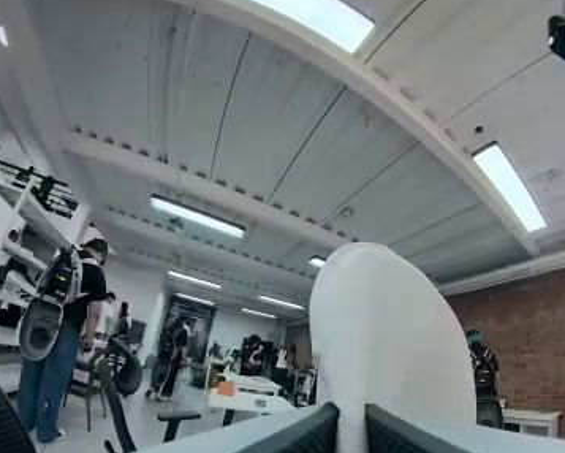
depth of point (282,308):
17 ft
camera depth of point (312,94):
6 ft
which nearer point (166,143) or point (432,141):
Point (432,141)
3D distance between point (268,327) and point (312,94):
16 ft
